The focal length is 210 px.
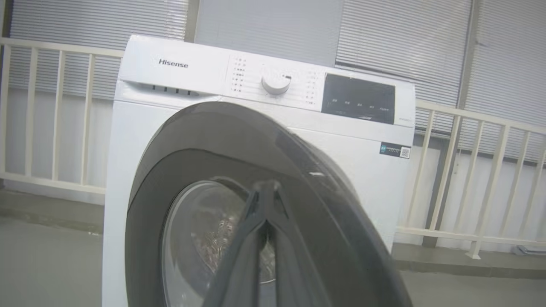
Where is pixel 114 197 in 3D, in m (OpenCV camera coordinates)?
(-0.287, 0.090, 0.383)

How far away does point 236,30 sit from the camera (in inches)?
40.70

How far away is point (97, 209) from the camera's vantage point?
1.12 m

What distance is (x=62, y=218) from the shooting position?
39.65 inches

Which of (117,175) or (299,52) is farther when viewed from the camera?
(299,52)

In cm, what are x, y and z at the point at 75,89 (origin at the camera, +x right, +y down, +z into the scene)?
(-94.8, -28.5, 99.6)

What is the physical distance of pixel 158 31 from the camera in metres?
1.01

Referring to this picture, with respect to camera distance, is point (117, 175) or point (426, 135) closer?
point (117, 175)

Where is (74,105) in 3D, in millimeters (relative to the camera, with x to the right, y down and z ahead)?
(-965, -207, 1007)

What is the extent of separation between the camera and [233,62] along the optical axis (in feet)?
1.22

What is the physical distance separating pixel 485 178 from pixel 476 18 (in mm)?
870

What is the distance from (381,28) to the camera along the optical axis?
3.509ft

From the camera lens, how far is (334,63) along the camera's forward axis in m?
1.07

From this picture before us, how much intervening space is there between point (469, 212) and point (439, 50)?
89.4cm

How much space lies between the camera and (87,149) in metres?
1.01

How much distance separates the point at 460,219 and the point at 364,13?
1198 millimetres

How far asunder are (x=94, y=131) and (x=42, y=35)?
1.780 feet

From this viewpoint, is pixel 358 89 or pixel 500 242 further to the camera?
pixel 500 242

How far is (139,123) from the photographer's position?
14.20 inches

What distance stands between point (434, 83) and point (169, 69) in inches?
51.01

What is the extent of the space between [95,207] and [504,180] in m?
2.25
